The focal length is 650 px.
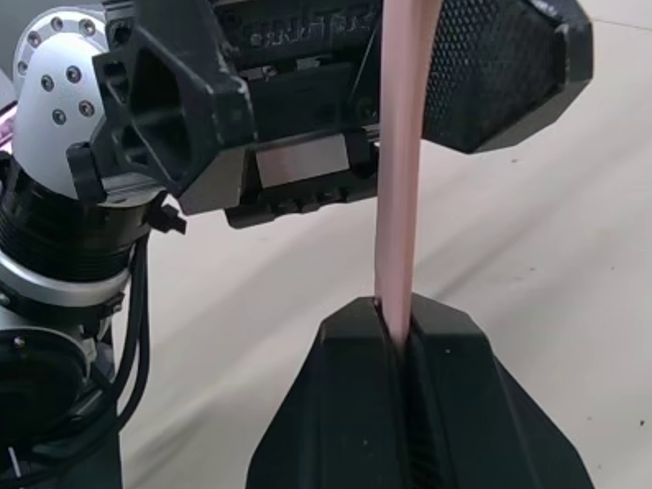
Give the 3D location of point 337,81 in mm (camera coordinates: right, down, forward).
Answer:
(2, -30, 121)

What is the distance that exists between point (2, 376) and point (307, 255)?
0.194m

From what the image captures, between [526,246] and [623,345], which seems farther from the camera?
[526,246]

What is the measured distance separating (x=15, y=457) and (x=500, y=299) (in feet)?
0.854

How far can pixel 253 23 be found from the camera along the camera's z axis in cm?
12.5

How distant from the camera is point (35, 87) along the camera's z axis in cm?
22.0

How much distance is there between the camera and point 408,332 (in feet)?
0.256

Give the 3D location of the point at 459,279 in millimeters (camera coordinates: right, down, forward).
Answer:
(66, 17, 324)

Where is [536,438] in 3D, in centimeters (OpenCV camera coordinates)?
(2.1, 2.0, 6.7)

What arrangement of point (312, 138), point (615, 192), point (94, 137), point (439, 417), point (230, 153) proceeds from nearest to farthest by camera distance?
point (439, 417) < point (230, 153) < point (312, 138) < point (94, 137) < point (615, 192)

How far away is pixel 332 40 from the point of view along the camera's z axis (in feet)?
0.413

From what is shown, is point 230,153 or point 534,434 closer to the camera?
point 534,434

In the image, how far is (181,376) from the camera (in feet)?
1.271

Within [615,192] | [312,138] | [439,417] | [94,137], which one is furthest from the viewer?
[615,192]

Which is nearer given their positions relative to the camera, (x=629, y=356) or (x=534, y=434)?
(x=534, y=434)

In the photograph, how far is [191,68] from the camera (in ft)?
0.289

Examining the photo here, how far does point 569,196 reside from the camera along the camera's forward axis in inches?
12.83

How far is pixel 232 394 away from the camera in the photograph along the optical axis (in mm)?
351

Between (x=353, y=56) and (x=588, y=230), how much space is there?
0.213 metres

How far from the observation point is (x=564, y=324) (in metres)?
0.272

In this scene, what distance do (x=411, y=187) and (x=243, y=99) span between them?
26mm

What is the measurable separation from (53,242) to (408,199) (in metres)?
0.217

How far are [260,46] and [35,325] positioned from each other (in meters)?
0.198
